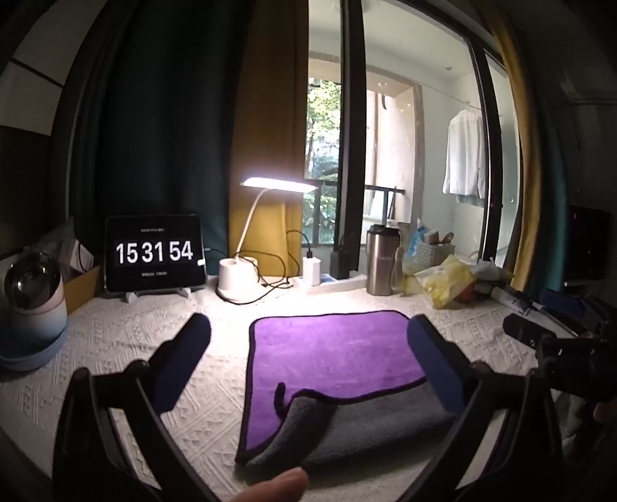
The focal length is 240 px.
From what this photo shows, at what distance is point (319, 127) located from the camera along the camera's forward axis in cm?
245.8

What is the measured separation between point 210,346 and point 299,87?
56.7cm

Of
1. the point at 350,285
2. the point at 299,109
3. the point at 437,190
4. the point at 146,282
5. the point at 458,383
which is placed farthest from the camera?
the point at 437,190

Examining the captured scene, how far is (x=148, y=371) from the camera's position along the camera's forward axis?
0.205 ft

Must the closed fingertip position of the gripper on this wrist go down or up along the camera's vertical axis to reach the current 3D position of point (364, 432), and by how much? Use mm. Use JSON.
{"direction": "down", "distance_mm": 135}

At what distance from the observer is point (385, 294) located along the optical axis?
54.6 cm

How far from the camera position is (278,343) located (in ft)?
1.108

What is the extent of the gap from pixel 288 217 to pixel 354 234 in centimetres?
27.1

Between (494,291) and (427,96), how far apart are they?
2537mm

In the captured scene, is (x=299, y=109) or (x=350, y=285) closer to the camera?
(x=299, y=109)

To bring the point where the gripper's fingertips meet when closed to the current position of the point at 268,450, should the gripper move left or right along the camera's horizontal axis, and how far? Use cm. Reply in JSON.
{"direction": "left", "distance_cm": 3.1}

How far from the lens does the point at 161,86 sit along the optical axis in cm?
40.3

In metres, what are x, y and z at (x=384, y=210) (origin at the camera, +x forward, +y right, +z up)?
(2.393, 0.825, 0.415)

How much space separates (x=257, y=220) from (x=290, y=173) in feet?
0.441

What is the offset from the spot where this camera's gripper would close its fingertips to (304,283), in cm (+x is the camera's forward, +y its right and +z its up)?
(42.0, -0.4, -4.3)

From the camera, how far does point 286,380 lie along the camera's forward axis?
25.9 cm

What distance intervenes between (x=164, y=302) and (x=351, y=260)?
21.67 inches

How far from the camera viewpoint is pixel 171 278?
0.462 meters

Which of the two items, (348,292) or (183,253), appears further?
(348,292)

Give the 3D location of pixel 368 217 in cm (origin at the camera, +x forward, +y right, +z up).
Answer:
(273.0, 73.2, 38.3)

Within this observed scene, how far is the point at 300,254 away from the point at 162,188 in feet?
1.287

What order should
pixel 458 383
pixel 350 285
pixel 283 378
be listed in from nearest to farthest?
1. pixel 458 383
2. pixel 283 378
3. pixel 350 285

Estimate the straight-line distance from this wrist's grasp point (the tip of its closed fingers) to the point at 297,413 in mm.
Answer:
115

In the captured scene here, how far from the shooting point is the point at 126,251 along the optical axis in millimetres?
415

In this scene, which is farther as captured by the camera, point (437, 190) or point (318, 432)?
point (437, 190)

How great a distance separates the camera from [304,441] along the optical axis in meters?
0.151

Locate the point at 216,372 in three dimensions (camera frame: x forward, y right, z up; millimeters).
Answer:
(259, -115, -158)
